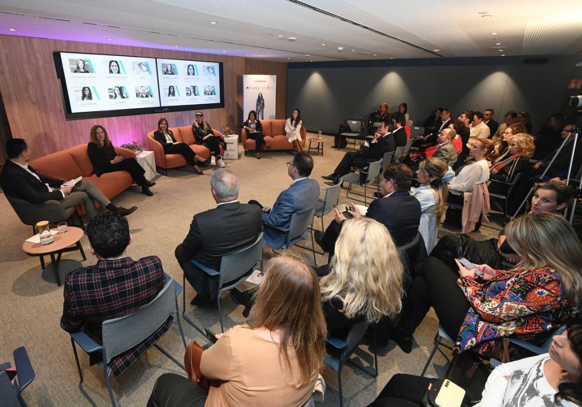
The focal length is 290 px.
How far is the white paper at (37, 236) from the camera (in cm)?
295.1
